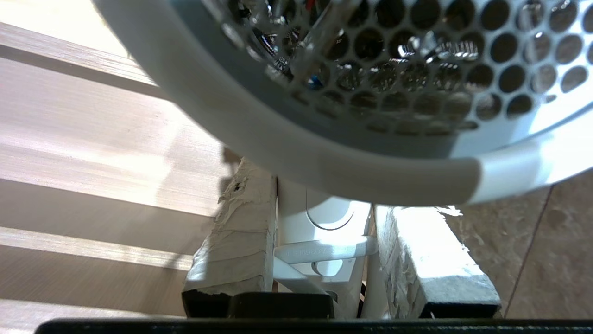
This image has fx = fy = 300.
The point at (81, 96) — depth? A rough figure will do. 35 cm from the camera.
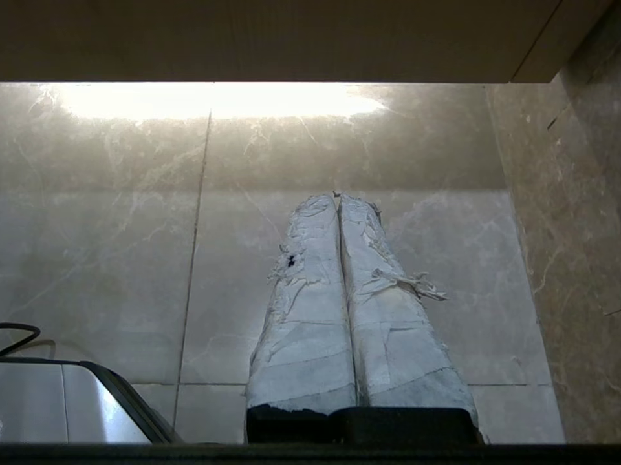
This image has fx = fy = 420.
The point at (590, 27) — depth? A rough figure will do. 53 cm from the camera.
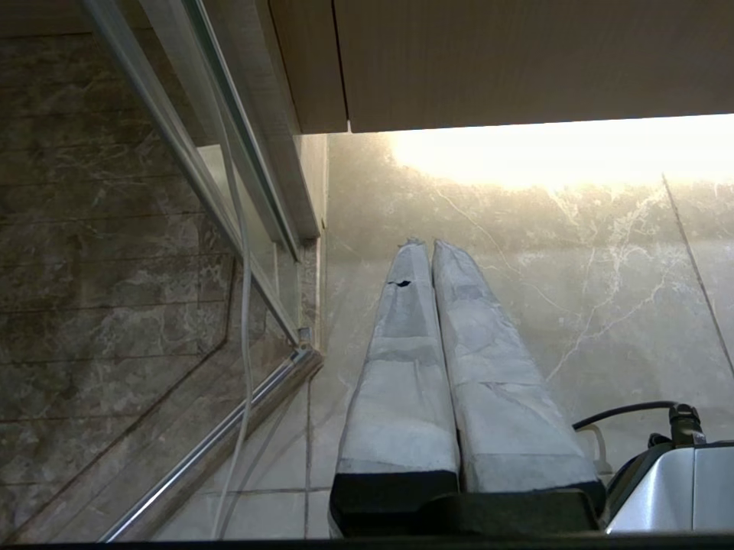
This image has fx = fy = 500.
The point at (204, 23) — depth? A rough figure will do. 34 cm from the camera.
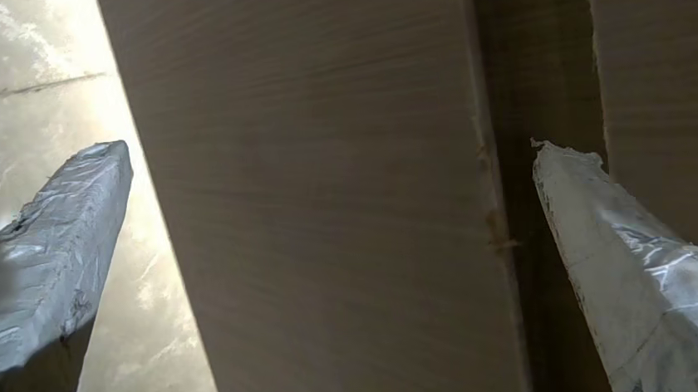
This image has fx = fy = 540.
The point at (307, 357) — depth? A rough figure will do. 27 cm from the camera.
